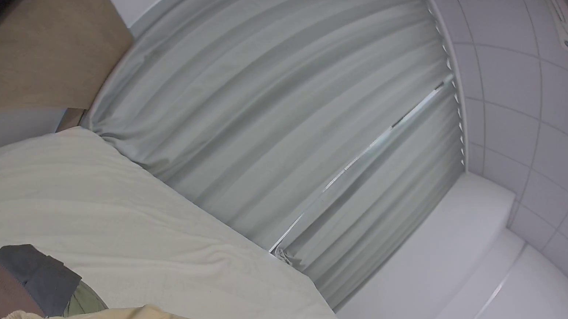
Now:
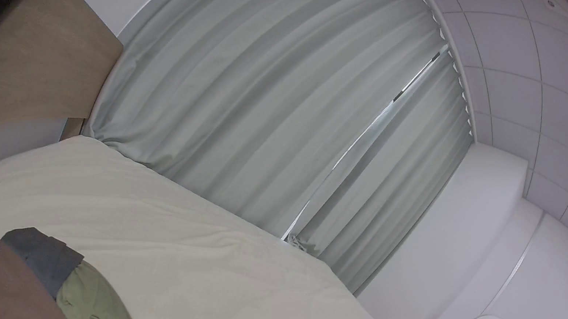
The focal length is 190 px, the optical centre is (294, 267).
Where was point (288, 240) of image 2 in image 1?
[275, 253]
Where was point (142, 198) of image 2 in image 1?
[137, 205]
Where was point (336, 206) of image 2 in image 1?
[325, 225]
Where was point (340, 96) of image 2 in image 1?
[343, 118]
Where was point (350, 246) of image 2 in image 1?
[335, 263]
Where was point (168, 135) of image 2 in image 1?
[168, 138]
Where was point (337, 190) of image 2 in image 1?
[328, 209]
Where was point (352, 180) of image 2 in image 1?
[344, 201]
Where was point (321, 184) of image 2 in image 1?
[314, 201]
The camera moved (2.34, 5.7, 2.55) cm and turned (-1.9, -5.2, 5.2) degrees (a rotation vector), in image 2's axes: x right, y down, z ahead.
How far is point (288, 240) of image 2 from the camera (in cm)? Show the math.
In image 1: (275, 253)
Lens distortion: small
Corrected for the turn = (275, 253) rotated by (1.9, 5.2, -5.2) degrees = (291, 248)
Disparity in y = 248 − 240 = 8 px, too small to triangulate
Depth ≈ 147.5 cm
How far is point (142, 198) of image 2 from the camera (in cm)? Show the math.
In image 1: (137, 205)
Lens distortion: too large to triangulate
Depth ≈ 51.5 cm
